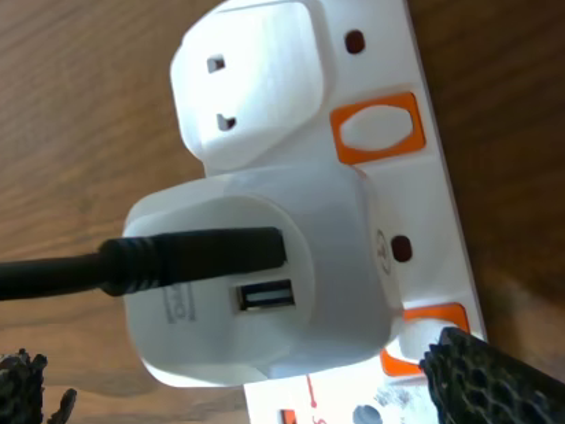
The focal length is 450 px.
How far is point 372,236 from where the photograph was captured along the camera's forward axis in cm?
9.5

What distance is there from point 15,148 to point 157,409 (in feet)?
0.496

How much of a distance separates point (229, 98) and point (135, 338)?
72 mm

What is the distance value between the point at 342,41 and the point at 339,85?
1.2cm

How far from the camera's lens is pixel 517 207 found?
0.127 meters

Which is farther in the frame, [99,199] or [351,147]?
[99,199]

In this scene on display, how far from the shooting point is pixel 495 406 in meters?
0.075

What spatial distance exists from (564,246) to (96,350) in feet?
0.583

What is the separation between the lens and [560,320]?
0.124 m

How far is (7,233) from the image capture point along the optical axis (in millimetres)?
220

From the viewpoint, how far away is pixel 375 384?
11.6 centimetres

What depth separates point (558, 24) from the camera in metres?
0.125

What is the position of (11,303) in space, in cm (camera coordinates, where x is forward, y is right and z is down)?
(21.8, -14.3, 4.9)

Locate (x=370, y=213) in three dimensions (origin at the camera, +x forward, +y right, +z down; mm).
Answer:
(97, 18, 0)

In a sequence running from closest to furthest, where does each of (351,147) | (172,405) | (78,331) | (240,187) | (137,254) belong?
(137,254), (240,187), (351,147), (172,405), (78,331)

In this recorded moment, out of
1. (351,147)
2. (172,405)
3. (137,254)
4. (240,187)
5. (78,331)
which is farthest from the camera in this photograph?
(78,331)

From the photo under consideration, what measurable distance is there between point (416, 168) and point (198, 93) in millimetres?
66

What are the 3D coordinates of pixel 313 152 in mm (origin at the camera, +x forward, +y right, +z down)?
(123, 8, -16)

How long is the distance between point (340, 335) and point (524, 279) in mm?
63

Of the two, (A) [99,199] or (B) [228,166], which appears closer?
(B) [228,166]

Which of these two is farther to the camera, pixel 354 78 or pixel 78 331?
pixel 78 331

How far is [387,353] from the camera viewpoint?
0.116 metres

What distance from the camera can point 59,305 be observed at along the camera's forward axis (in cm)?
20.2
